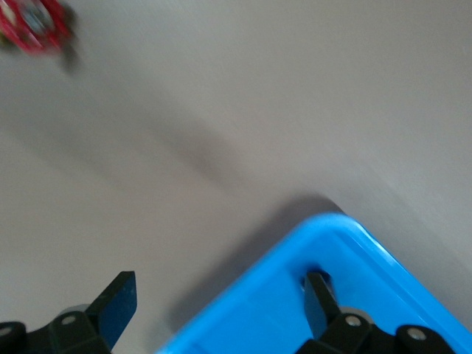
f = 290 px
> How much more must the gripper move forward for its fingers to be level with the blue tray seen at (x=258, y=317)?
12.5cm
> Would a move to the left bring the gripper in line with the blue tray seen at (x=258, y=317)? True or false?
False
